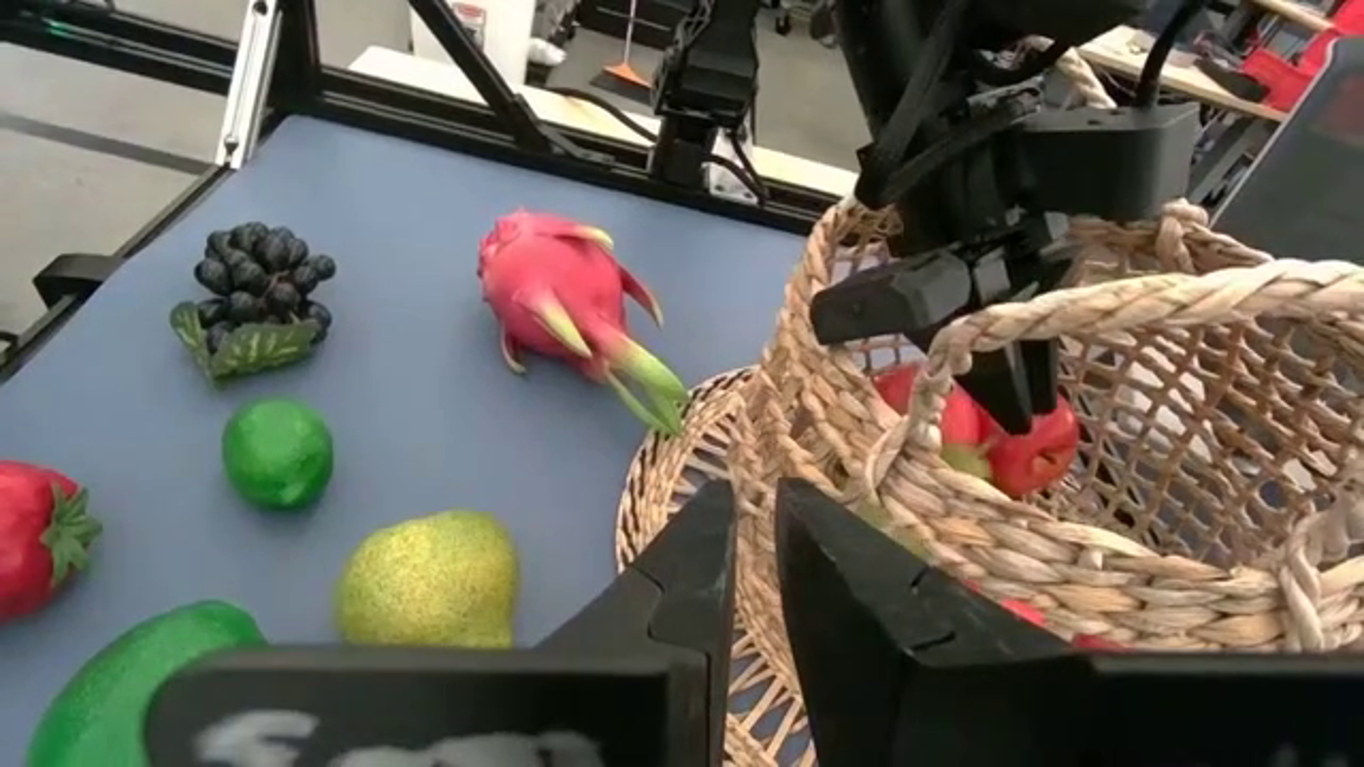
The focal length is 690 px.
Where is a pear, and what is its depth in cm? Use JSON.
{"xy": [429, 584], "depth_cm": 28.6}
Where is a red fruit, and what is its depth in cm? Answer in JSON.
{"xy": [50, 531], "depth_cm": 28.2}
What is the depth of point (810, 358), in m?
0.290
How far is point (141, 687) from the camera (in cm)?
24.3
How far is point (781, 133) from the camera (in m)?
3.021
